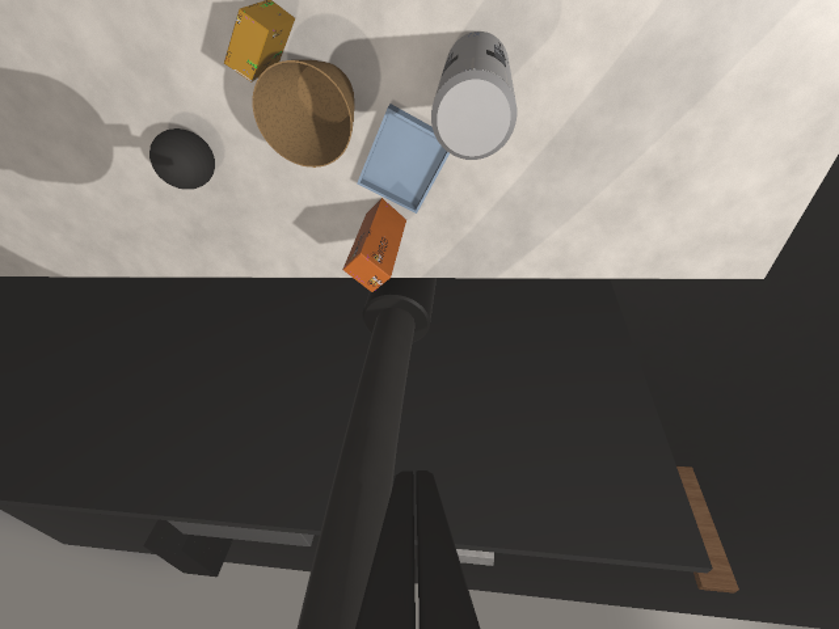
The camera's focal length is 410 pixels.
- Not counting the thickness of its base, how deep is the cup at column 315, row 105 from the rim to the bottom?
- about 0.06 m
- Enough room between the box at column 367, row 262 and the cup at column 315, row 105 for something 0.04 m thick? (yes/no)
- yes
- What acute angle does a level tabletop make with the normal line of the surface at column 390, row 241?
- about 0°
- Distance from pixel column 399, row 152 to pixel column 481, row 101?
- about 0.17 m
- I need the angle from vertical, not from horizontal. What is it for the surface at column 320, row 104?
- about 90°
